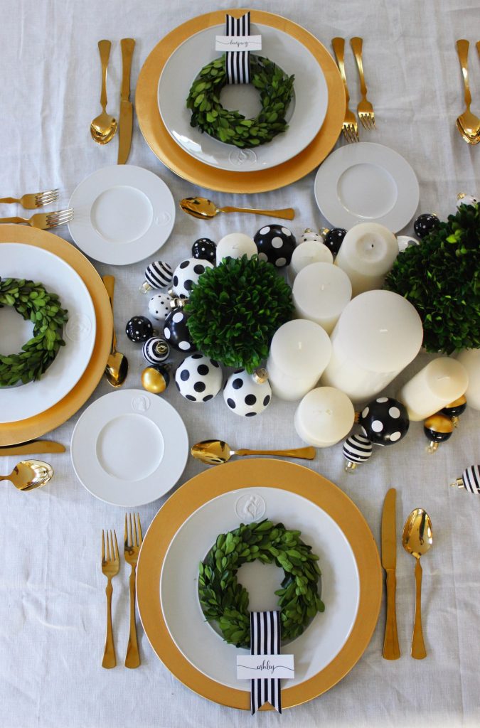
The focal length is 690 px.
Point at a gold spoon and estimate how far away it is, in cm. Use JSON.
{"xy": [417, 549], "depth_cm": 96.4}
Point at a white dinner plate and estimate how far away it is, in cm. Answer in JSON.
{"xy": [259, 581], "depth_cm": 92.3}
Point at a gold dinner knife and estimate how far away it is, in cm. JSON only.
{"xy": [390, 574], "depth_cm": 94.8}
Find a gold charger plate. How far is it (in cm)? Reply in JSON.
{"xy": [233, 483], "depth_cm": 95.9}
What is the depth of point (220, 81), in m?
1.12
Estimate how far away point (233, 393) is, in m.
0.97
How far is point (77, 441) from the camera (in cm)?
98.7
